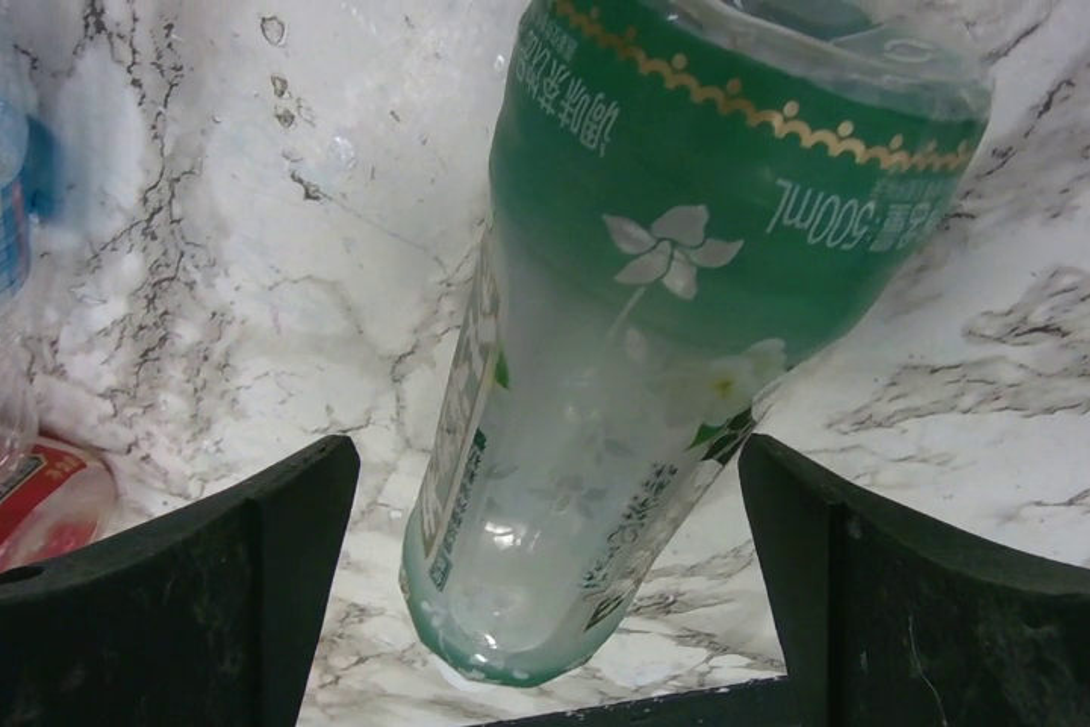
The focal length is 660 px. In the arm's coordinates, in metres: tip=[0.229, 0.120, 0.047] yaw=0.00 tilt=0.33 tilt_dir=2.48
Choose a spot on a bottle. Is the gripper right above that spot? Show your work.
Bottle: pixel (736, 140)
Going straight down, the gripper lands at: (543, 448)
Error right in the picture ~ 0.031 m
Error up in the picture ~ 0.079 m
Picture right, in the arm's axes = (cos(yaw), sin(yaw)) = (cos(0.00), sin(0.00)) = (1.000, 0.000)
Picture up, in the arm's axes = (-sin(yaw), cos(yaw)) = (0.000, 1.000)
Move = error right * picture right + error up * picture up = 0.031 * (1.000, 0.000) + 0.079 * (0.000, 1.000) = (0.031, 0.079) m
Target = tip + move = (0.229, 0.120) + (0.031, 0.079) = (0.260, 0.199) m
Length of the move = sqrt(0.031**2 + 0.079**2) = 0.085 m
Lined up (within 0.02 m)? 0.085 >= 0.02, so no
